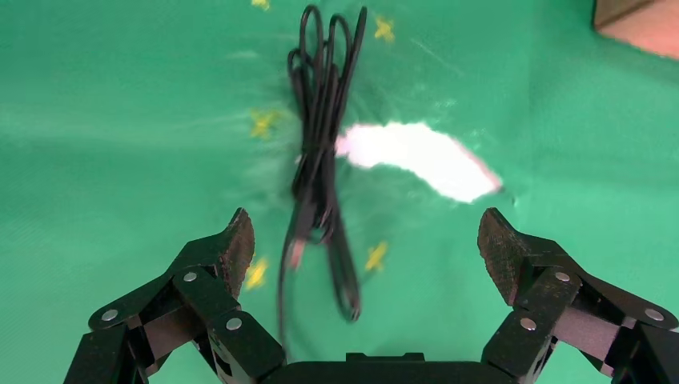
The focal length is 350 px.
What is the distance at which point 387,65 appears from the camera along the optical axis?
196 mm

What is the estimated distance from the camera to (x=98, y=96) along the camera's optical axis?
17.3cm

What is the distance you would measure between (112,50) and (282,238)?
12.7 cm

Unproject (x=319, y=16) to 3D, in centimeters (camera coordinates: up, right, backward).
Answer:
(9.6, -1.2, -18.5)

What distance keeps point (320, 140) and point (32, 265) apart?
15.9cm

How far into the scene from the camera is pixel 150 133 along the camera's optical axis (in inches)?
7.11

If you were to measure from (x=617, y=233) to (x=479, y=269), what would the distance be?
0.098m

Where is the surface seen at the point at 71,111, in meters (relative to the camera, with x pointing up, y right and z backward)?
(0.042, -0.133, -0.171)

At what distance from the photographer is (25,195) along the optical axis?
17.0cm

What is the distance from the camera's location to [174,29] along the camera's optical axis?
17.6 centimetres

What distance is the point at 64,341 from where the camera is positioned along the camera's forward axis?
0.589ft

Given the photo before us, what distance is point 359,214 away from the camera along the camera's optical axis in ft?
0.646

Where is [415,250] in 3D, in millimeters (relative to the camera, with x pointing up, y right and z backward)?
(-32, 44, -206)

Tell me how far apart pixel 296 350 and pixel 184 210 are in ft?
0.322

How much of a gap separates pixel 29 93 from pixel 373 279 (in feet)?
0.645

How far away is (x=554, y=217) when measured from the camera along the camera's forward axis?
0.716 feet

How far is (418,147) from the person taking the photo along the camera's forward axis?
0.198m
